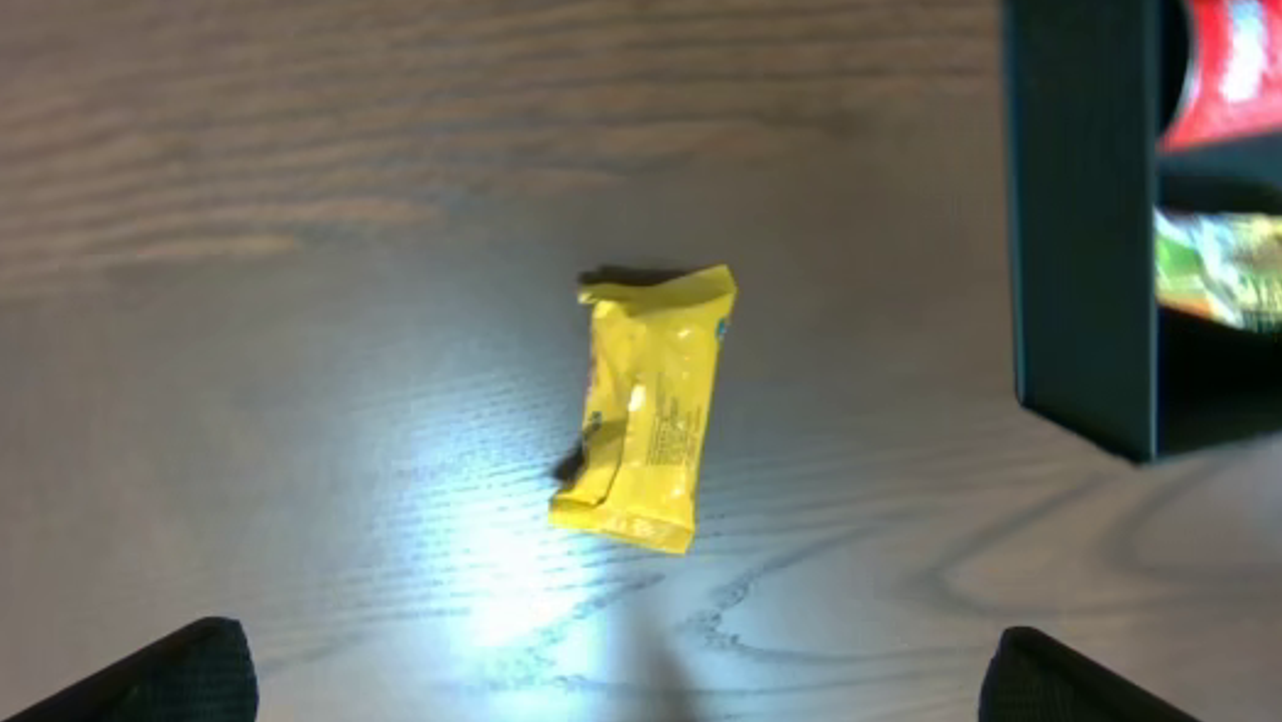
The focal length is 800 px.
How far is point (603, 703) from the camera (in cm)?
39.2
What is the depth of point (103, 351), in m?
0.33
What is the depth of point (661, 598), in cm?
38.0
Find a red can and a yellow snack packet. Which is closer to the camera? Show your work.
Red can: at (1273, 13), depth ~ 26.2 cm
Yellow snack packet: at (659, 324), depth ~ 31.6 cm
Depths: 26.2 < 31.6
Closer to the camera: red can
